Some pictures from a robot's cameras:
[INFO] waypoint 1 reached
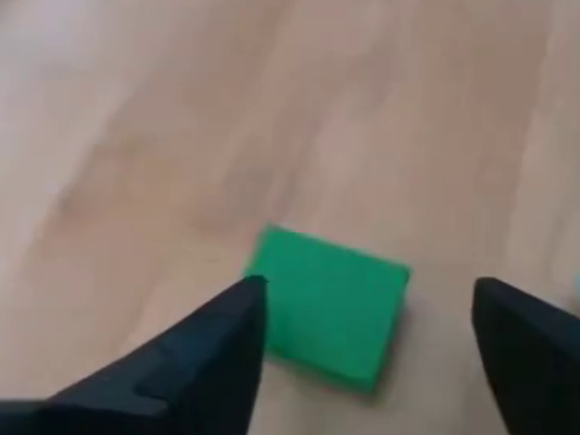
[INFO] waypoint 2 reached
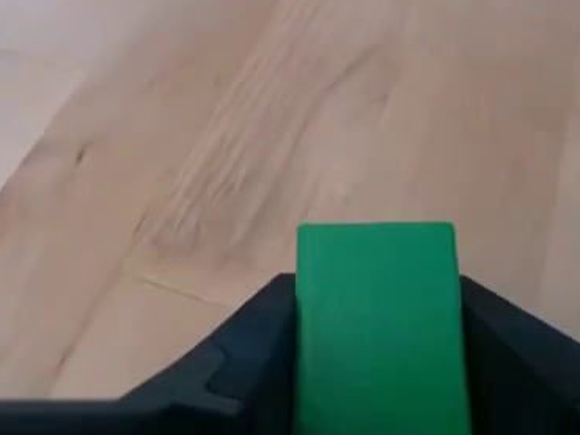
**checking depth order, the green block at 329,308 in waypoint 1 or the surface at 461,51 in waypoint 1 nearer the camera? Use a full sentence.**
Checking the green block at 329,308 in waypoint 1 against the surface at 461,51 in waypoint 1, the one with less depth is the green block at 329,308 in waypoint 1.

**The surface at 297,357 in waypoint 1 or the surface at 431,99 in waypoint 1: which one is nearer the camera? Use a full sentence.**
Comparing the surface at 297,357 in waypoint 1 and the surface at 431,99 in waypoint 1, the smaller distance from the camera belongs to the surface at 297,357 in waypoint 1.

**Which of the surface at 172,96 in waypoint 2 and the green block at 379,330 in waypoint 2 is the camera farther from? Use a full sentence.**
Checking the surface at 172,96 in waypoint 2 against the green block at 379,330 in waypoint 2, the farther from the camera turns out to be the surface at 172,96 in waypoint 2.

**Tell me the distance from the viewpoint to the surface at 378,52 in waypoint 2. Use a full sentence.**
The surface at 378,52 in waypoint 2 sits 0.131 m from the camera.

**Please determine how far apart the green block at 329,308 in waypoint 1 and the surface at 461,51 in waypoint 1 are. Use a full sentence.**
From the green block at 329,308 in waypoint 1 to the surface at 461,51 in waypoint 1 it is 0.107 m.

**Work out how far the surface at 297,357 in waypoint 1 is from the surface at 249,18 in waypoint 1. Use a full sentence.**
The distance separating the surface at 297,357 in waypoint 1 and the surface at 249,18 in waypoint 1 is roughly 0.140 m.

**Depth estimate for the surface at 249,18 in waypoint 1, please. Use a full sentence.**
The surface at 249,18 in waypoint 1 is at a depth of 0.199 m.

